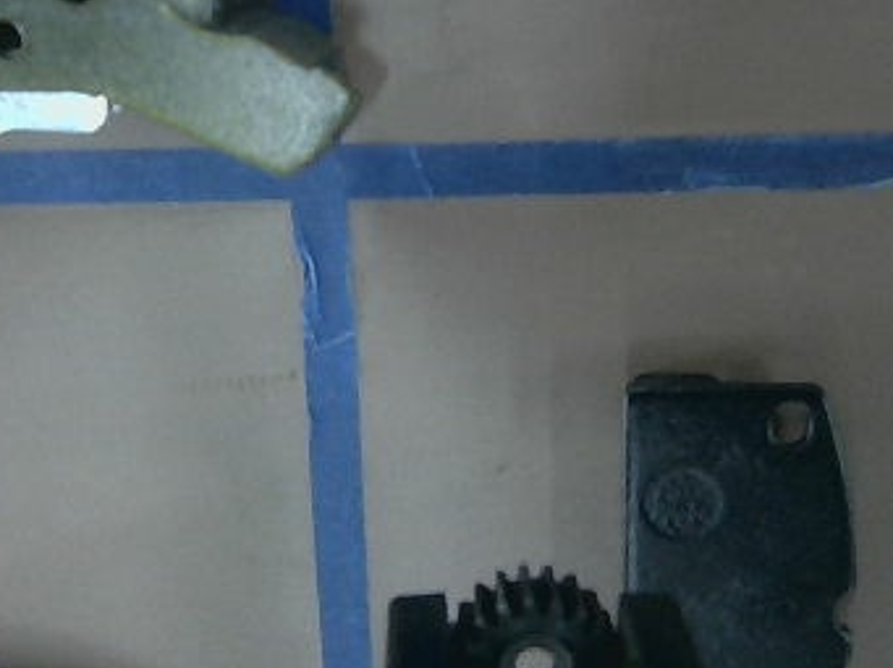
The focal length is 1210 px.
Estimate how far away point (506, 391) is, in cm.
22.5
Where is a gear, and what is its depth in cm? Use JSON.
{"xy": [538, 650], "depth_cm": 14.5}
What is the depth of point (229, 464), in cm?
23.3
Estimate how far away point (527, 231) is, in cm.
21.6
